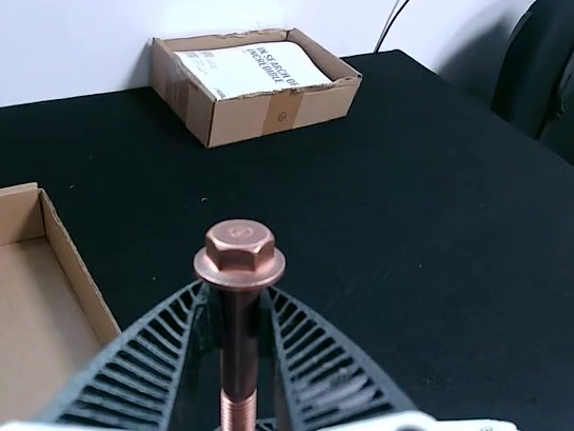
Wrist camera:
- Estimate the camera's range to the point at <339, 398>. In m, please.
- 0.082 m.
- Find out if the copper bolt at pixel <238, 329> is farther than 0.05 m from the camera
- Yes.
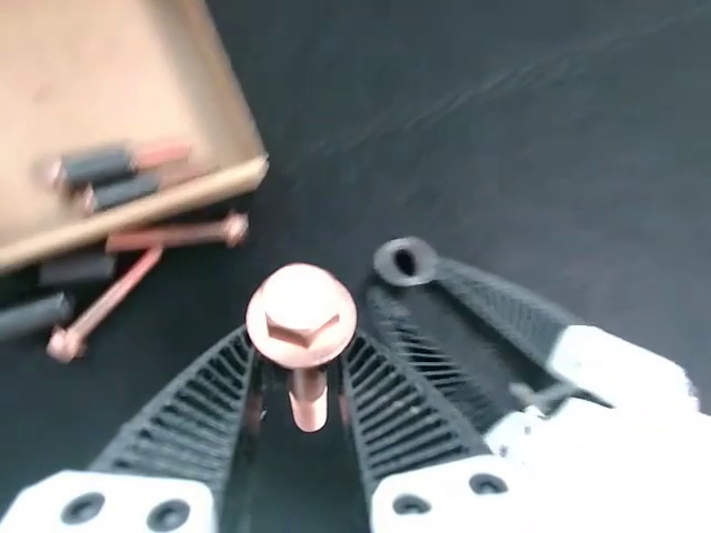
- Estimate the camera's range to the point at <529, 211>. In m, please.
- 0.321 m.
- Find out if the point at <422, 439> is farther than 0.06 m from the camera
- Yes.
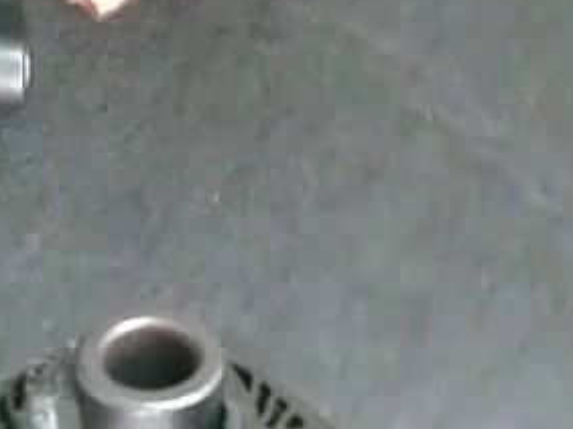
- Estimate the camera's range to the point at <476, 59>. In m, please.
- 0.253 m.
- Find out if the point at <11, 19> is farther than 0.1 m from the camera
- Yes.
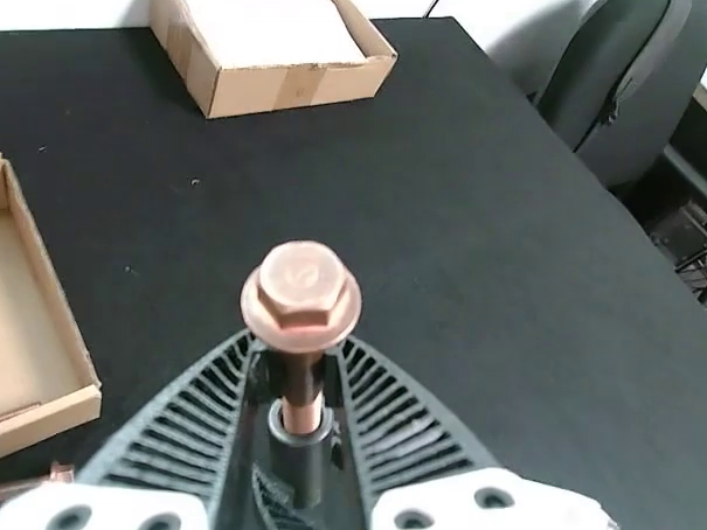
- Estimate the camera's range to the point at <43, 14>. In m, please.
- 0.428 m.
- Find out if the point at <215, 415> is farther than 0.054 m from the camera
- Yes.
